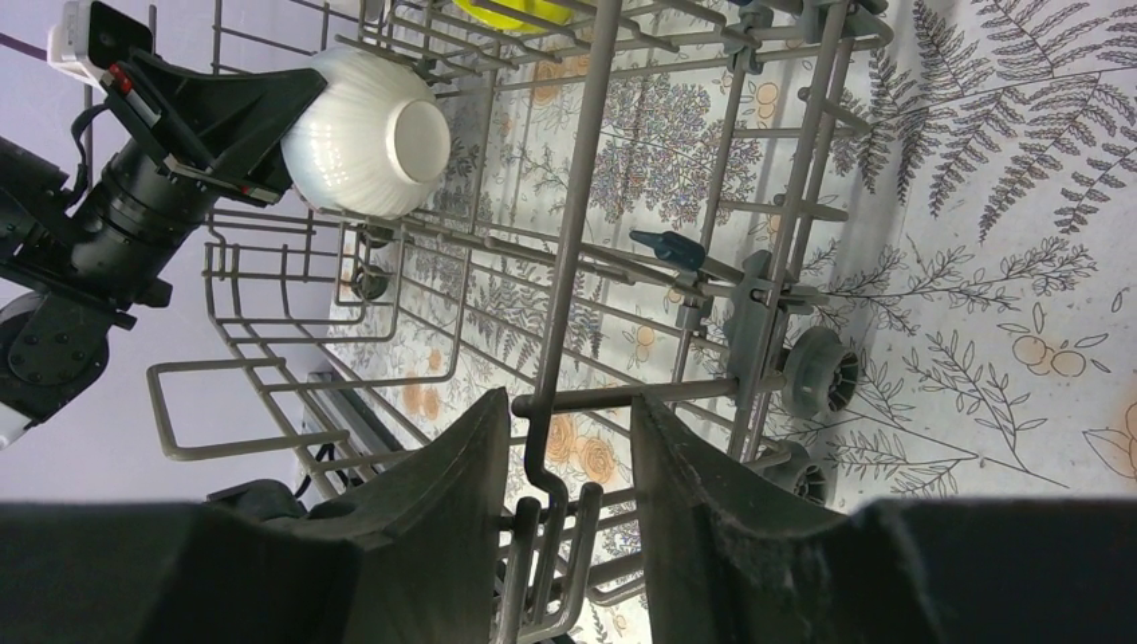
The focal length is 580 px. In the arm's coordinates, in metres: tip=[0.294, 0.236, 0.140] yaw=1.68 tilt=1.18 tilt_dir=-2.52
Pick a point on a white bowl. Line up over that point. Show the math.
White bowl: pixel (365, 146)
Going straight down, the gripper lands at: (718, 391)
Error right in the picture ≈ -0.237 m
Error up in the picture ≈ 0.144 m
Picture right, in the arm's axes = (cos(yaw), sin(yaw)) = (cos(1.68), sin(1.68)) = (-0.109, 0.994)
Picture up, in the arm's axes = (-sin(yaw), cos(yaw)) = (-0.994, -0.109)
Move = error right × picture right + error up × picture up = -0.237 × (-0.109, 0.994) + 0.144 × (-0.994, -0.109) = (-0.117, -0.251) m
Goal = tip + move = (0.294, 0.236) + (-0.117, -0.251) = (0.177, -0.015) m
Distance to move = √((-0.117)² + (-0.251)²) = 0.277 m
Lined up already (within 0.02 m)? 0.277 ≥ 0.02, so no
